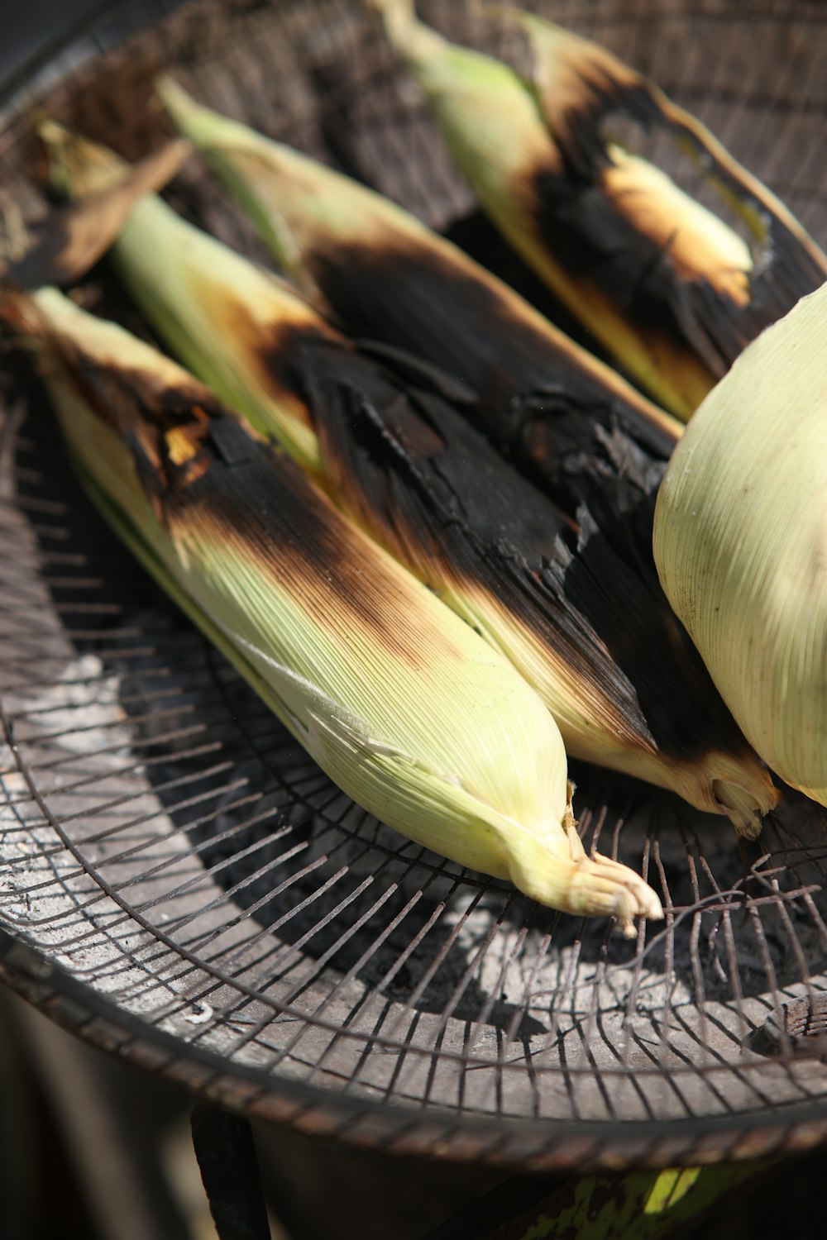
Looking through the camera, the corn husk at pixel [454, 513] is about 389 millimetres away.
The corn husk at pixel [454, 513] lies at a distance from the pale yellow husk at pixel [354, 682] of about 55 millimetres.
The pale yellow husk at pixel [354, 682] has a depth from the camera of 363 millimetres.
